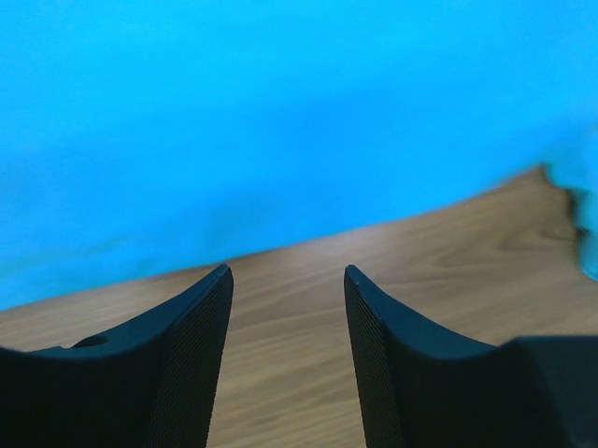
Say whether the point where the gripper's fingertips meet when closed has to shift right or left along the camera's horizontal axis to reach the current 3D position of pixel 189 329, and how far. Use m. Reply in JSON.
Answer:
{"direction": "left", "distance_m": 0.022}

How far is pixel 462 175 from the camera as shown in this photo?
8.69 inches

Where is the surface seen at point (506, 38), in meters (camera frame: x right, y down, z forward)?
(0.117, -0.108, 0.206)

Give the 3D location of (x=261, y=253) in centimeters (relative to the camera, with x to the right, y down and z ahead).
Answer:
(-2.2, 1.4, 20.2)

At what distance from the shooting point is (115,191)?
17.5 centimetres

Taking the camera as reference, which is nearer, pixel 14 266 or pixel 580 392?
pixel 580 392

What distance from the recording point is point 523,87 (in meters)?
0.217

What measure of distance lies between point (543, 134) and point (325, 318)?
179 millimetres

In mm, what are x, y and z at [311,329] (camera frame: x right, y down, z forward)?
(6, 61, 222)

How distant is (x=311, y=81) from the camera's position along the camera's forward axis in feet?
0.608

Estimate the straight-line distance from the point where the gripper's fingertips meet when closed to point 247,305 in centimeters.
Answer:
6.9

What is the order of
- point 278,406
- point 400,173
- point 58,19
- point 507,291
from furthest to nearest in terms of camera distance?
point 507,291, point 278,406, point 400,173, point 58,19

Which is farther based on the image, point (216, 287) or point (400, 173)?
point (400, 173)

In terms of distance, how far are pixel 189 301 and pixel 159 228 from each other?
93mm

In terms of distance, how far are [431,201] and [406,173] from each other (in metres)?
0.025

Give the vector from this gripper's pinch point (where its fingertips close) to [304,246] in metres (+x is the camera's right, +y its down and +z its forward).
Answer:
(0.008, -0.008, 0.058)

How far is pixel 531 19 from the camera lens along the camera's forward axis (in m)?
0.207

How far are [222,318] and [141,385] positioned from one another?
0.063m

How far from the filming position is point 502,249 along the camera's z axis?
9.59 inches

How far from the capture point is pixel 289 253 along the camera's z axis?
206 millimetres

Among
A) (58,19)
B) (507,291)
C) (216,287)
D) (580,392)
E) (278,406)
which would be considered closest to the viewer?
(580,392)

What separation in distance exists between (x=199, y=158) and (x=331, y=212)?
7.6cm

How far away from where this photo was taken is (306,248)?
20.8 cm

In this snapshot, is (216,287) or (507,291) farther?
(507,291)

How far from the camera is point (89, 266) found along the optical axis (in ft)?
0.594

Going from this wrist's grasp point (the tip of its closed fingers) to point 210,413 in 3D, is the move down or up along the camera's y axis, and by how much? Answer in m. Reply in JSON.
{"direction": "down", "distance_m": 0.039}

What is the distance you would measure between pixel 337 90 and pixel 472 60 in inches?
3.23
